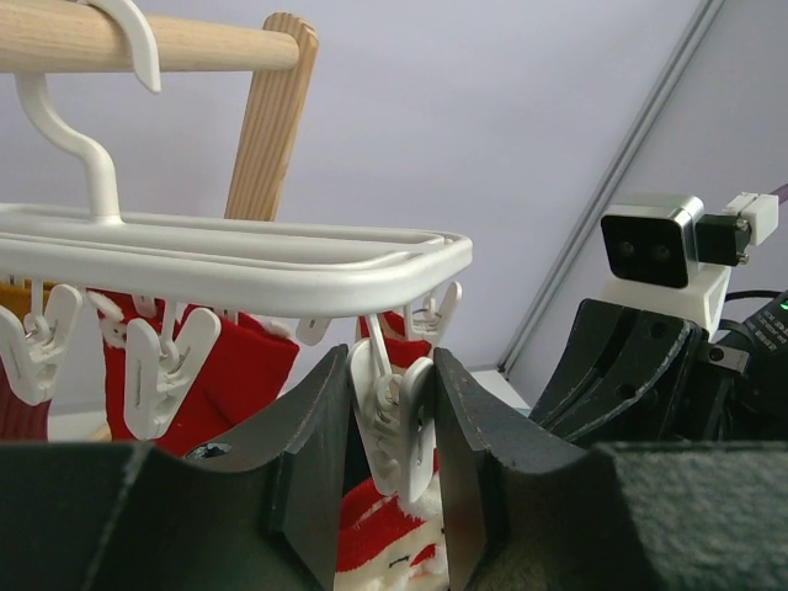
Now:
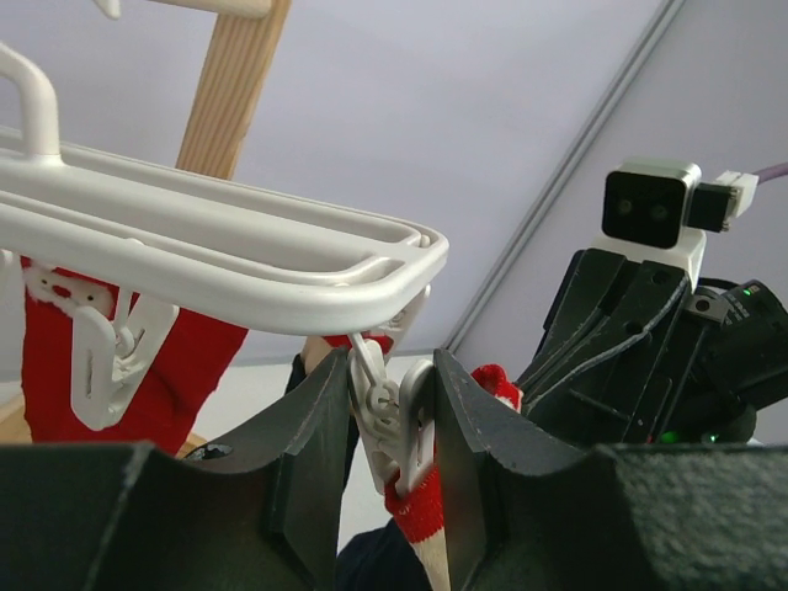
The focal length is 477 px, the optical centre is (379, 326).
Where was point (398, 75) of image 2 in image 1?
[432, 100]
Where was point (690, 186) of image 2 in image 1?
moved
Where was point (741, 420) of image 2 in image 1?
out of view
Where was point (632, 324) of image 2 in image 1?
moved
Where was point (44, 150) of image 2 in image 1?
[106, 211]
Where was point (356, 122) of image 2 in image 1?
[395, 149]
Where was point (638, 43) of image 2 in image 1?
[682, 38]
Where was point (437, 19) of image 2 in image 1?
[467, 41]
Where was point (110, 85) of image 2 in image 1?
[168, 139]
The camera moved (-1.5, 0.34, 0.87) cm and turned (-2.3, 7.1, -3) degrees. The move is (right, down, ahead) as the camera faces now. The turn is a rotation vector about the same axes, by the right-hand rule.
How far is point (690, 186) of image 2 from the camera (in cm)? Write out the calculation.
In image 1: it moved, so can't triangulate
Estimated depth ≈ 22.4 cm
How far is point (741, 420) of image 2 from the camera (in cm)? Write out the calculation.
In image 1: out of view, so can't triangulate
Estimated depth ≈ 26.6 cm
